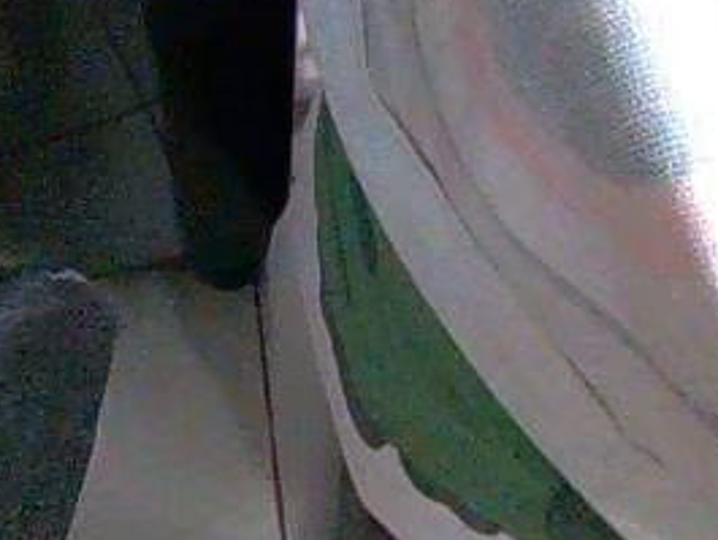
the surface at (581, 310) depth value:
5.2 inches
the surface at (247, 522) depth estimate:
27.8 inches
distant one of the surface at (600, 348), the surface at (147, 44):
the surface at (147, 44)
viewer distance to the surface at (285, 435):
28.5 inches
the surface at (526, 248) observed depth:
5.9 inches
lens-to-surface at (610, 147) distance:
4.4 inches
